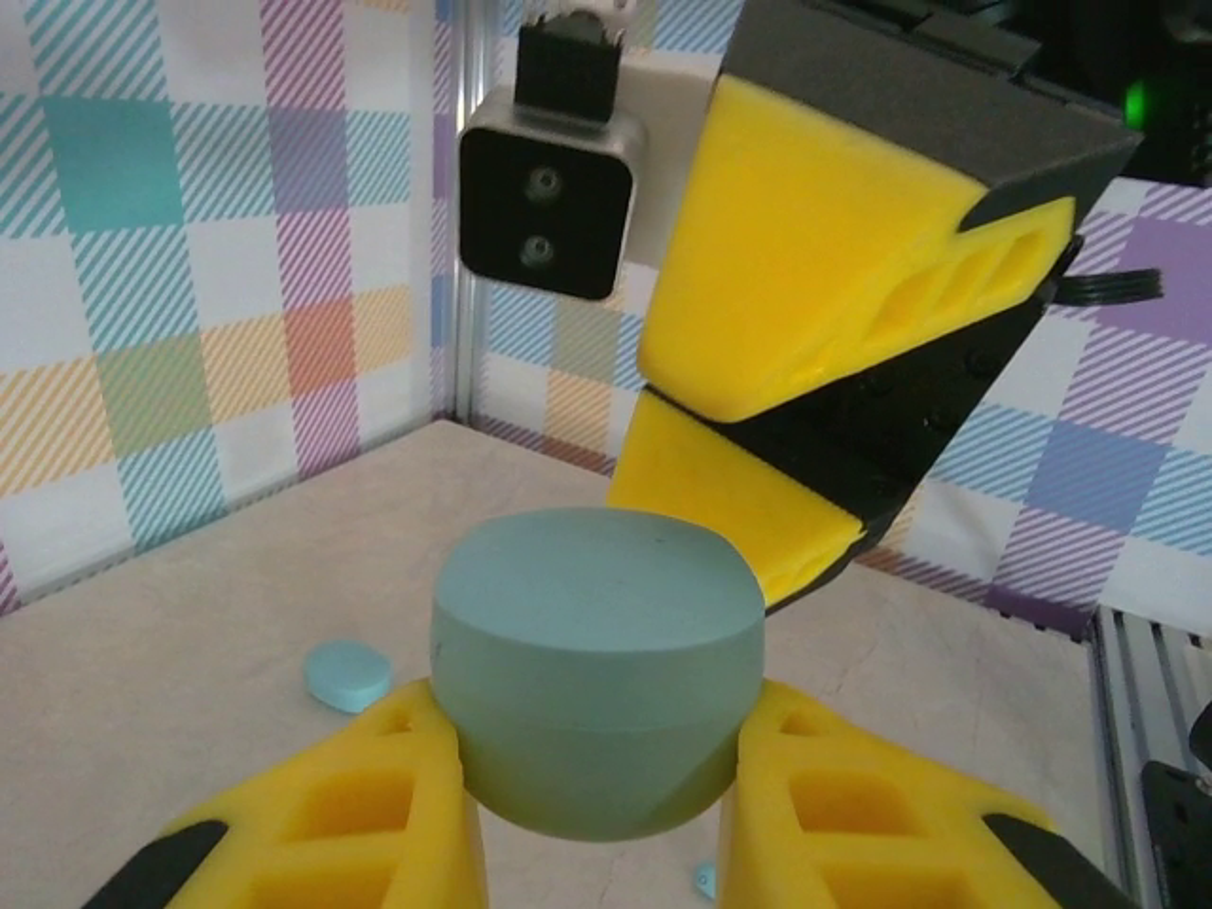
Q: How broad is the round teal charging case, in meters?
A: ~0.035 m
